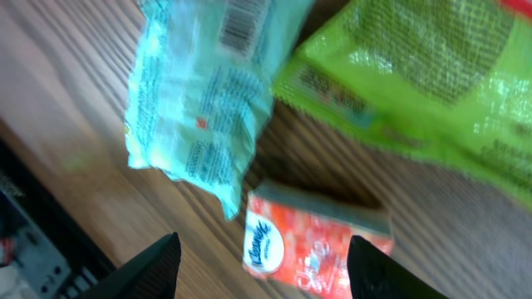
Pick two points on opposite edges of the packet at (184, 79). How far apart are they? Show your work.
Real span ~ 7.1 cm
Edge pixels: (135, 62), (271, 110)
Apparent span = sqrt((271 - 135)**2 + (110 - 62)**2) = 144 px
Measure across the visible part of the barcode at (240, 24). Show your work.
Real span ~ 1.6 cm
Edge pixels: (224, 21), (259, 29)
Apparent span = sqrt((259 - 224)**2 + (29 - 21)**2) = 36 px
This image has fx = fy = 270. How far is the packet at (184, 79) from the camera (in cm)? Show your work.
Depth = focal length * real span / apparent span = 270 * 7.1 / 144 = 13.3 cm
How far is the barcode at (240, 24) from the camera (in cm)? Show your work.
Depth = focal length * real span / apparent span = 270 * 1.6 / 36 = 12.0 cm
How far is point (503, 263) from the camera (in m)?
0.138
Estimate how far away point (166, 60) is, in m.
0.127
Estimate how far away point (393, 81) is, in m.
0.113
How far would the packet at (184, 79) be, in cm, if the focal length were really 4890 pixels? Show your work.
Depth = focal length * real span / apparent span = 4890 * 7.1 / 144 = 241.1 cm
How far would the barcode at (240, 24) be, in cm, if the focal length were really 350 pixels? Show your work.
Depth = focal length * real span / apparent span = 350 * 1.6 / 36 = 15.6 cm
